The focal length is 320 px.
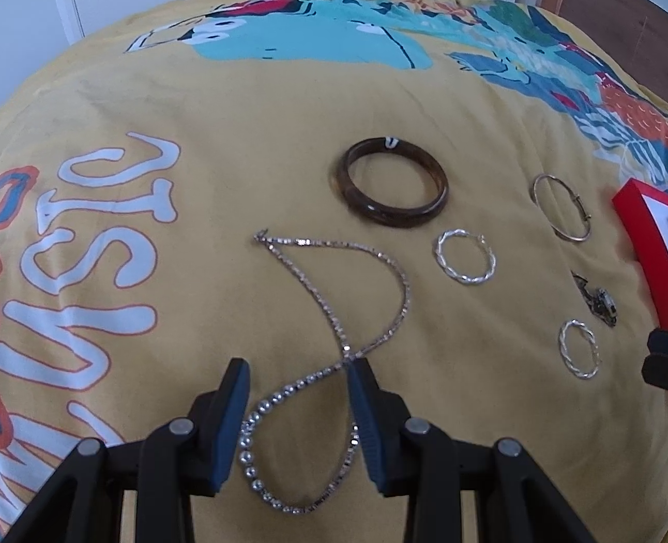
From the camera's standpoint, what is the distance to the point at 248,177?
189 mm

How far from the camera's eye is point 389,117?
238 mm

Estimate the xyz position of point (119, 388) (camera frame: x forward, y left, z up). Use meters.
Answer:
(0.108, 0.092, -0.050)

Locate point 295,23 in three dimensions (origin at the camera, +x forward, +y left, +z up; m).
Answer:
(0.389, 0.047, 0.397)

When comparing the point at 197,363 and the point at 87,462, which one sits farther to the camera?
the point at 197,363

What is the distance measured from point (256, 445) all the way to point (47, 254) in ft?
0.564

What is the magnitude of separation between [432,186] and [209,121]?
0.578 ft

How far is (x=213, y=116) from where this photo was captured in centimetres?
22.4

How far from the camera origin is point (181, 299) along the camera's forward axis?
5.39 inches

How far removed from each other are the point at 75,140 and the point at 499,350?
36.0 centimetres

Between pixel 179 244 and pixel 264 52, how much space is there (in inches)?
11.26

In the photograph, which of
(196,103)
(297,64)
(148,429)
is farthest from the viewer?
(297,64)

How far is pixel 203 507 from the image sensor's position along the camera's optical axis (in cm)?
8.9

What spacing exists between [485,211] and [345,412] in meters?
0.159

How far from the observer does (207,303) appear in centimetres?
13.8

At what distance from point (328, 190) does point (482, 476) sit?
167mm

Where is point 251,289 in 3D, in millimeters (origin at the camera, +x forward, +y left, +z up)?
(146, 39, -8)

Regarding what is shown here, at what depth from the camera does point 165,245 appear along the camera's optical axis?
0.501 feet

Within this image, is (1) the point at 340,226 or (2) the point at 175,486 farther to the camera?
(1) the point at 340,226

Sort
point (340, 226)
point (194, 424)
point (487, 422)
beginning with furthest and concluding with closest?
point (340, 226)
point (487, 422)
point (194, 424)

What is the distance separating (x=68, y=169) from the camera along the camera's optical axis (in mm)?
179

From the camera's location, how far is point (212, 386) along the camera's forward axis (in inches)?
4.61

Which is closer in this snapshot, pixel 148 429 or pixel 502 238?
pixel 148 429
